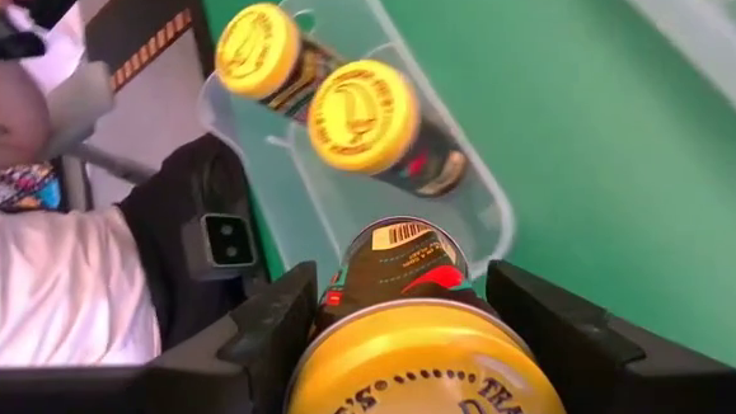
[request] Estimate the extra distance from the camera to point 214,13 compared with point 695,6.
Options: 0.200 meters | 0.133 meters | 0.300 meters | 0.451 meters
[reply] 0.200 meters
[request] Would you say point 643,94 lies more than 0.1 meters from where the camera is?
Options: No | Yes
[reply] Yes
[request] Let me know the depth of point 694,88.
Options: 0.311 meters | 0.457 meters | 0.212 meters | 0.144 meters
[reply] 0.212 meters
